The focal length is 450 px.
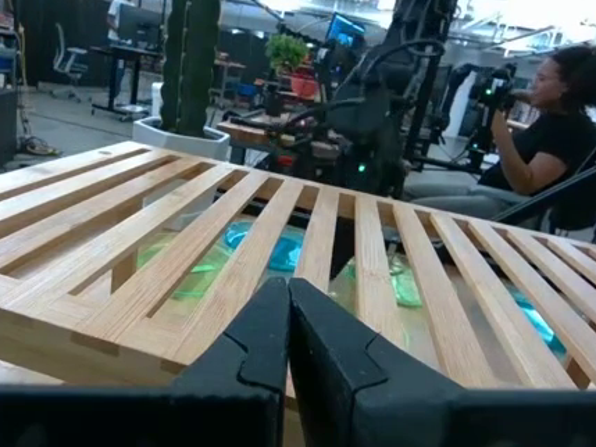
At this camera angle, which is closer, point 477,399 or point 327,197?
point 477,399

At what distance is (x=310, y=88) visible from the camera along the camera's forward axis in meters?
2.320

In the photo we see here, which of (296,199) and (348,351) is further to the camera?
(296,199)

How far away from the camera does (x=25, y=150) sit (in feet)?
12.601

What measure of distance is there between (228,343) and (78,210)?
20.1cm

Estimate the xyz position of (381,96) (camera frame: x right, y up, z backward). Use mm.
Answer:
(100, 156, -563)

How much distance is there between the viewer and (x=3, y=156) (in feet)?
11.275

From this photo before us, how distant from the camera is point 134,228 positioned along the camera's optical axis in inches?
8.95

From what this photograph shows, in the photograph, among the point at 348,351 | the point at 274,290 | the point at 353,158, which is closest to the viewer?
the point at 348,351

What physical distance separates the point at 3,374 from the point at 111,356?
0.230 metres

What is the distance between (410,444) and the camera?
4.6 centimetres

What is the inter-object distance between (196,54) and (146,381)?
545mm

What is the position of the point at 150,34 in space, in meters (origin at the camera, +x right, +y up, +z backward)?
(-1.786, 2.302, -5.261)

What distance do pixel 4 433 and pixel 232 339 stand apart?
41mm

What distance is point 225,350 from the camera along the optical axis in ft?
0.223

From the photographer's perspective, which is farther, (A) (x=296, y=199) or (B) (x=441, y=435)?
(A) (x=296, y=199)

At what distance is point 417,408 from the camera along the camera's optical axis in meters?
0.045

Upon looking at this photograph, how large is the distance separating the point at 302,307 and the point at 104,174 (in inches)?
9.54

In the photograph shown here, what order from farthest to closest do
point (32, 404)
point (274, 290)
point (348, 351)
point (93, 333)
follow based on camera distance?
1. point (93, 333)
2. point (274, 290)
3. point (348, 351)
4. point (32, 404)

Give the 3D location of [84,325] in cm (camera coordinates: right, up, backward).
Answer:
(-7.5, -3.6, -15.0)

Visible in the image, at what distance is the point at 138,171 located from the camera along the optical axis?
31.2cm

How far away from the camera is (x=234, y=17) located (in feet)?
16.341
